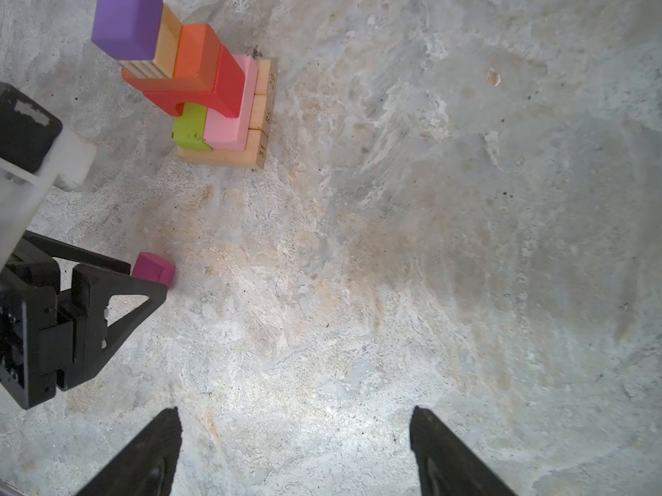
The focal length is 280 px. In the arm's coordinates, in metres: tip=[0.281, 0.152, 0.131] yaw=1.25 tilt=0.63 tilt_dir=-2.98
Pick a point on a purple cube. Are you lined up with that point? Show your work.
Purple cube: at (128, 25)
Spot straight below the gripper: (343, 350)
Gap right in the picture ≈ -0.087 m
Gap up in the picture ≈ 0.166 m
Picture right, in the arm's axes = (cos(yaw), sin(yaw)) = (cos(1.25), sin(1.25)) = (0.315, 0.949)
Picture up, in the arm's axes = (-sin(yaw), cos(yaw)) = (-0.949, 0.315)
Move = gap right · picture right + gap up · picture up = -0.087 · (0.315, 0.949) + 0.166 · (-0.949, 0.315) = (-0.185, -0.030) m
Goal = tip + move = (0.281, 0.152) + (-0.185, -0.030) = (0.096, 0.122) m
Distance to move = √((-0.185)² + (-0.030)²) = 0.187 m
Lined up (within 0.02 m)? 0.187 ≥ 0.02, so no
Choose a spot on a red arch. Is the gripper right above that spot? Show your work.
Red arch: at (212, 96)
Spot straight below the gripper: (343, 350)
Gap right in the picture ≈ -0.071 m
Gap up in the picture ≈ 0.159 m
Picture right, in the arm's axes = (cos(yaw), sin(yaw)) = (cos(1.25), sin(1.25)) = (0.315, 0.949)
Picture up, in the arm's axes = (-sin(yaw), cos(yaw)) = (-0.949, 0.315)
Move = gap right · picture right + gap up · picture up = -0.071 · (0.315, 0.949) + 0.159 · (-0.949, 0.315) = (-0.173, -0.017) m
Goal = tip + move = (0.281, 0.152) + (-0.173, -0.017) = (0.108, 0.135) m
Distance to move = √((-0.173)² + (-0.017)²) = 0.174 m
Lined up (within 0.02 m)? 0.174 ≥ 0.02, so no
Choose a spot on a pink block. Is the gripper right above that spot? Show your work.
Pink block: at (232, 125)
Spot straight below the gripper: (343, 350)
Gap right in the picture ≈ -0.072 m
Gap up in the picture ≈ 0.154 m
Picture right, in the arm's axes = (cos(yaw), sin(yaw)) = (cos(1.25), sin(1.25)) = (0.315, 0.949)
Picture up, in the arm's axes = (-sin(yaw), cos(yaw)) = (-0.949, 0.315)
Move = gap right · picture right + gap up · picture up = -0.072 · (0.315, 0.949) + 0.154 · (-0.949, 0.315) = (-0.169, -0.020) m
Goal = tip + move = (0.281, 0.152) + (-0.169, -0.020) = (0.112, 0.132) m
Distance to move = √((-0.169)² + (-0.020)²) = 0.170 m
Lined up (within 0.02 m)? 0.170 ≥ 0.02, so no
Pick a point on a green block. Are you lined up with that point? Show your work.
Green block: at (191, 134)
Spot straight below the gripper: (343, 350)
Gap right in the picture ≈ -0.107 m
Gap up in the picture ≈ 0.154 m
Picture right, in the arm's axes = (cos(yaw), sin(yaw)) = (cos(1.25), sin(1.25)) = (0.315, 0.949)
Picture up, in the arm's axes = (-sin(yaw), cos(yaw)) = (-0.949, 0.315)
Move = gap right · picture right + gap up · picture up = -0.107 · (0.315, 0.949) + 0.154 · (-0.949, 0.315) = (-0.180, -0.053) m
Goal = tip + move = (0.281, 0.152) + (-0.180, -0.053) = (0.101, 0.099) m
Distance to move = √((-0.180)² + (-0.053)²) = 0.188 m
Lined up (within 0.02 m)? 0.188 ≥ 0.02, so no
